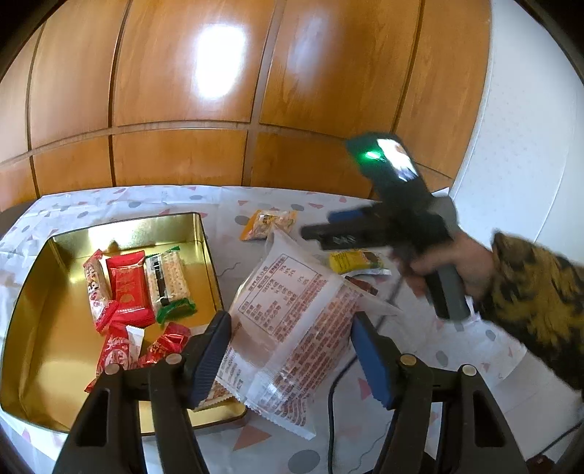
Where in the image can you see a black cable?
[331, 414]

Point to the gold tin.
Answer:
[44,328]

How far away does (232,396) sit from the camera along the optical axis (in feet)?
0.52

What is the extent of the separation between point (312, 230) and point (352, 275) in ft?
0.38

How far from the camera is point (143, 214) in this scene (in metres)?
0.36

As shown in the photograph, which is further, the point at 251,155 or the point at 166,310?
the point at 251,155

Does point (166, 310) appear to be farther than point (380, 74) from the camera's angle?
No

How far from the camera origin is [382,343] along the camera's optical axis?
8.4 centimetres

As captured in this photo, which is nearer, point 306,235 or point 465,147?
point 306,235

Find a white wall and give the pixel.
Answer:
(529, 146)

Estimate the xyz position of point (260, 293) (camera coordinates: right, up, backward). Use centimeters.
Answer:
(-1.7, -2.2, -12.4)

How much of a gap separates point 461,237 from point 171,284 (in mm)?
309

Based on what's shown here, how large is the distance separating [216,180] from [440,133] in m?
0.72

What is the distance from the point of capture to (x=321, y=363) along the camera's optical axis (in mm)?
107

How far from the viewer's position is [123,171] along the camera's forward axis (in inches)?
17.51

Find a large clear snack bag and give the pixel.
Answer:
(292,328)

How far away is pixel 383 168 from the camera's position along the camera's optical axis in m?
0.17

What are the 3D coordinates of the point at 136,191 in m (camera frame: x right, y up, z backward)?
(-0.365, 0.148, -0.427)

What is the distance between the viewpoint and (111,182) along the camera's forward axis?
1.472ft

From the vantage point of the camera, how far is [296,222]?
1.467 feet

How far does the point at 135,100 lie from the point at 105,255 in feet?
1.27
